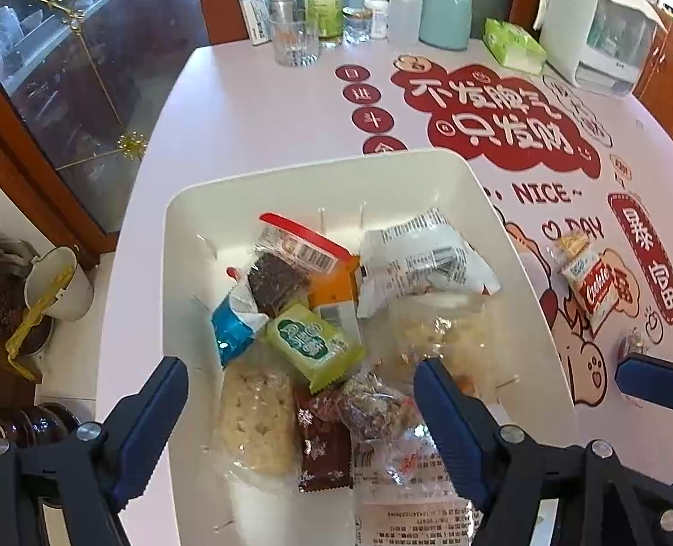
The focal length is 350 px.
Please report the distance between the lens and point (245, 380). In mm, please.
I'd say 223 mm.
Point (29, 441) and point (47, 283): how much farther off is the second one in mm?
Something like 377 mm.
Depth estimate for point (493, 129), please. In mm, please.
It's roughly 417 mm from the lens.
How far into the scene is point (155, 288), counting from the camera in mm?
That's 290 mm.
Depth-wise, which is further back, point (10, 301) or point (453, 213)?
I think point (10, 301).
